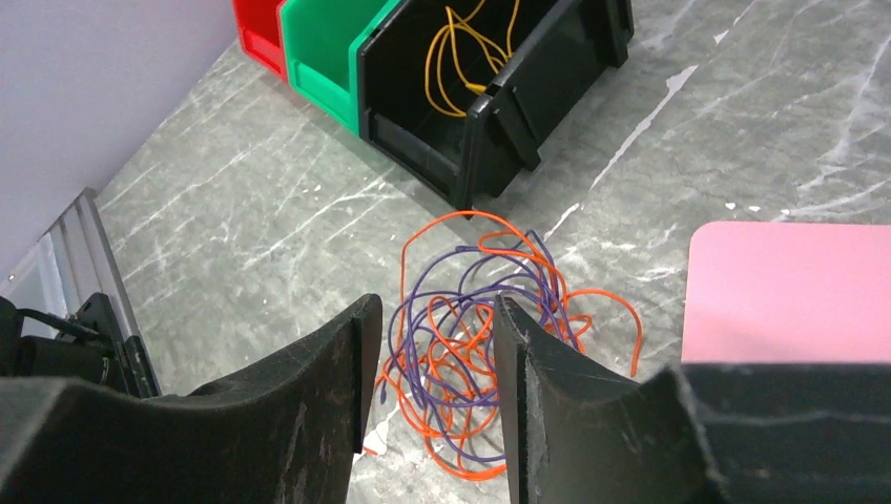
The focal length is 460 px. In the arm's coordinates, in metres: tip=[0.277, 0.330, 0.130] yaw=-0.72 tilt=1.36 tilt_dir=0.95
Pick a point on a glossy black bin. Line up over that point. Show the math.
Glossy black bin: pixel (465, 154)
Where the gripper would land: (536, 376)
Offset right in the image ≈ -0.014 m
Offset up in the image ≈ 0.110 m
Image right, in the arm's axes = (cos(yaw), sin(yaw)) = (cos(-0.72), sin(-0.72)) = (0.752, -0.659)
Image up, in the arm's axes = (-sin(yaw), cos(yaw)) = (0.659, 0.752)
Move = offset right × image right + offset up × image up = -0.014 × (0.752, -0.659) + 0.110 × (0.659, 0.752) = (0.062, 0.092) m
New position = tip + move = (0.277, 0.330) + (0.062, 0.092) = (0.339, 0.422) m
Length of the move = √(0.062² + 0.092²) = 0.111 m
Lined up before the move (within 0.02 m)? 0.111 ≥ 0.02, so no
